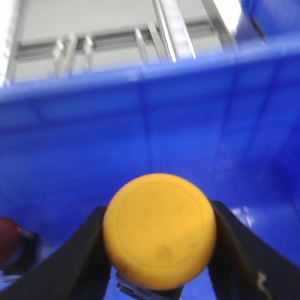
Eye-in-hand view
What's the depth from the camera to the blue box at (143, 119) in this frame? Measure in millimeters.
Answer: 232 millimeters.
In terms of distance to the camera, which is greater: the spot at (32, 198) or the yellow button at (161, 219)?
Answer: It's the spot at (32, 198).
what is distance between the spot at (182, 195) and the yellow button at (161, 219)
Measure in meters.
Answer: My estimate is 0.011 meters.
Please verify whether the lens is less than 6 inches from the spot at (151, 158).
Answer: no
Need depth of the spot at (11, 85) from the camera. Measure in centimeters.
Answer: I'd estimate 20.1 centimeters.
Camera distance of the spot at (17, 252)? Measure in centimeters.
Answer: The camera is 22.8 centimeters from the spot at (17, 252).
